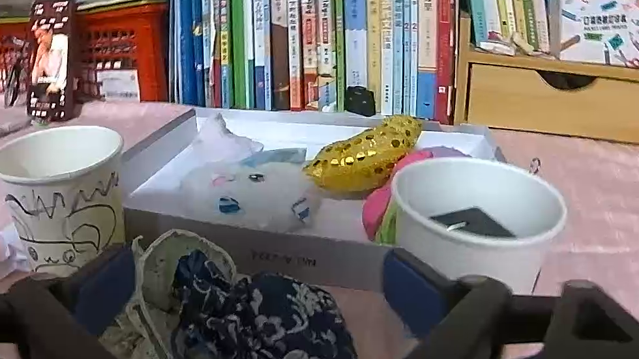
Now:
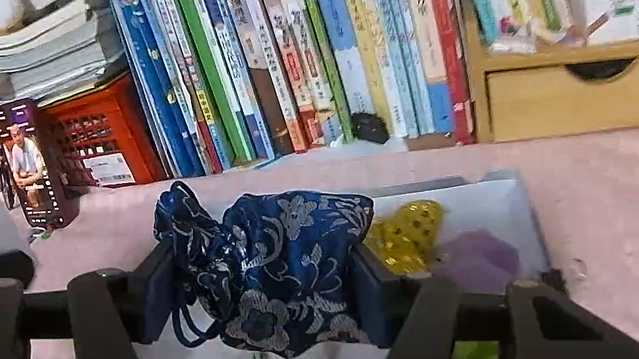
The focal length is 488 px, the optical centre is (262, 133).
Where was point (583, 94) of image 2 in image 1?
[550, 97]
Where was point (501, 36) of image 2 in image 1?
[487, 40]
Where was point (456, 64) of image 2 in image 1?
[447, 51]
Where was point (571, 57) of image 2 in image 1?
[544, 65]
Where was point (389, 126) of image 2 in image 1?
[377, 103]
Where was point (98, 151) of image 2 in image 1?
[114, 66]
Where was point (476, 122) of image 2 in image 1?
[454, 107]
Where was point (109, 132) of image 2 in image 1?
[132, 49]
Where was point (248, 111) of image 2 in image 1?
[259, 61]
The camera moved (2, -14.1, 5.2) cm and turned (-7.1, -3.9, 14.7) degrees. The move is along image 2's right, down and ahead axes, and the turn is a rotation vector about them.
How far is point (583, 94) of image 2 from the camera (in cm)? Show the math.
Match in image 1: (550, 97)
Lens distortion: too large to triangulate
Estimated depth: about 38.0 cm
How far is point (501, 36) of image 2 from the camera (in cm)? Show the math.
Match in image 1: (487, 40)
Lens distortion: too large to triangulate
Estimated depth: about 42.1 cm
